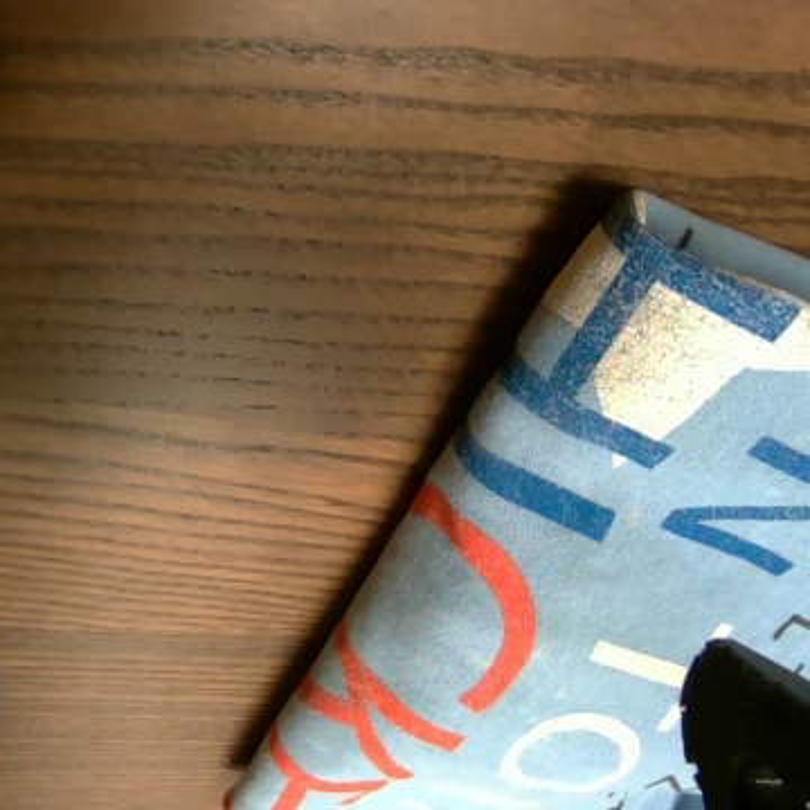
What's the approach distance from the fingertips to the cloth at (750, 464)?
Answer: 55 millimetres
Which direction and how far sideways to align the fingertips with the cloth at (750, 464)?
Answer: right by 82 millimetres
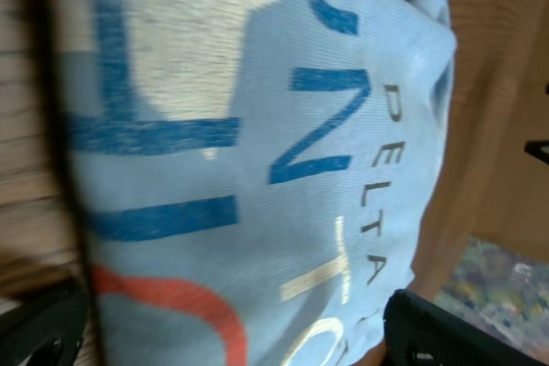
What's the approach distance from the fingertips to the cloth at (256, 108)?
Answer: 7 millimetres
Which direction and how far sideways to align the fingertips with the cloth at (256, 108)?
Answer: right by 6 millimetres
